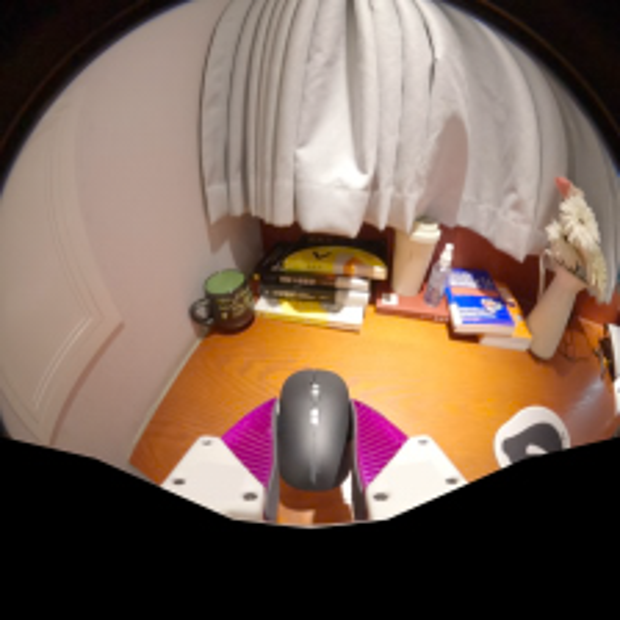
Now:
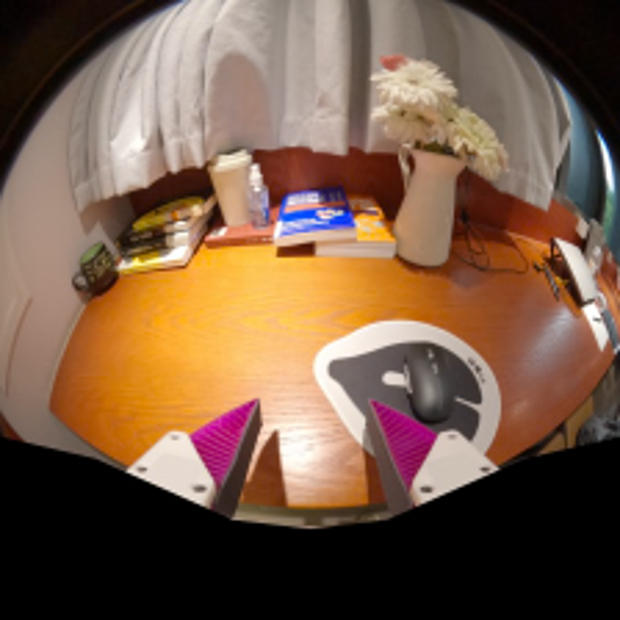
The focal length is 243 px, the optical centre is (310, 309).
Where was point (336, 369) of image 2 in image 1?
[505, 446]
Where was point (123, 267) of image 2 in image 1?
[263, 308]
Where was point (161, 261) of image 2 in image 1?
[329, 319]
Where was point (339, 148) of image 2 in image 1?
[521, 254]
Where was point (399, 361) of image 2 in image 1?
[534, 436]
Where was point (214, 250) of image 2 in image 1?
[383, 317]
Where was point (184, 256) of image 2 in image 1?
[360, 319]
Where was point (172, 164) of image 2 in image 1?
[382, 218]
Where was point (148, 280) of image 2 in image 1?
[309, 337]
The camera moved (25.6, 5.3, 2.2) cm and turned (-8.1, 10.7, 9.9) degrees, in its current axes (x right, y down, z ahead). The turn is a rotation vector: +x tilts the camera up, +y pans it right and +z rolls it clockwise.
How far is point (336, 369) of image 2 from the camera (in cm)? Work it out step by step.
Match in image 1: (505, 446)
Lens distortion: too large to triangulate
Depth by eye: about 28.7 cm
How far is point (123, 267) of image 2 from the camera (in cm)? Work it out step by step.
Match in image 1: (263, 308)
Lens distortion: too large to triangulate
Depth by eye: about 43.2 cm
